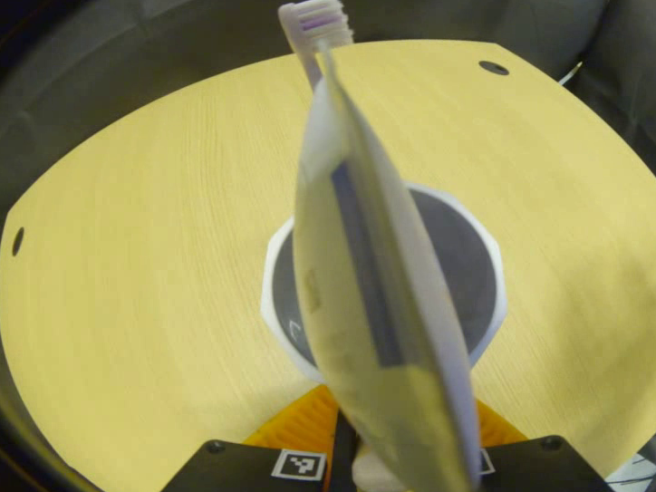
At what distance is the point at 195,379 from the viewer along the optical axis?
200mm

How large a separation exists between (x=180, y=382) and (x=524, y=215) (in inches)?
14.44

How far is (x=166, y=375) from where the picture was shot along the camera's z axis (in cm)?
20.3

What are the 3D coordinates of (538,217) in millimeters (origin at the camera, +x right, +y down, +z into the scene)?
(208, -34, 230)

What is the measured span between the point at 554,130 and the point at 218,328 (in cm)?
50.3

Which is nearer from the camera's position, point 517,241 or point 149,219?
point 517,241

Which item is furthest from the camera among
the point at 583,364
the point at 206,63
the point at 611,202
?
the point at 206,63

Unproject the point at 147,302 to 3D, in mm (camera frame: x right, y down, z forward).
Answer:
(-180, 59, 236)

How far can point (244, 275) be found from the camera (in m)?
0.236

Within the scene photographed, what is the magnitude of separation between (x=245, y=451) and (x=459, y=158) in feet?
1.061

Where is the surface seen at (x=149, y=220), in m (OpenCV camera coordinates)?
(-0.204, -0.032, 0.277)

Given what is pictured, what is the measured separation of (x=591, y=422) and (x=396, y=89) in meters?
0.506

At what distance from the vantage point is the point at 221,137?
12.62 inches

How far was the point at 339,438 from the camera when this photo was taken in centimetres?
8.7

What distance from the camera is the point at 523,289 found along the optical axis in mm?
200

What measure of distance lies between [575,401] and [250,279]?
312 mm

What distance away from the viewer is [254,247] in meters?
0.247

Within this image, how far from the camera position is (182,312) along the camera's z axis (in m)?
0.227

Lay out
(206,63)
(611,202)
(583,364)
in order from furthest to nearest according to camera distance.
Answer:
(206,63) → (611,202) → (583,364)

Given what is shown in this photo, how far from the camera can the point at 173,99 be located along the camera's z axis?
39.8 centimetres

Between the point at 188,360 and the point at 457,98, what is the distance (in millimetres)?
467

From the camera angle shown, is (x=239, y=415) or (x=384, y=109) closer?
(x=239, y=415)

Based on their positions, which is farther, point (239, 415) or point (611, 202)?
point (611, 202)
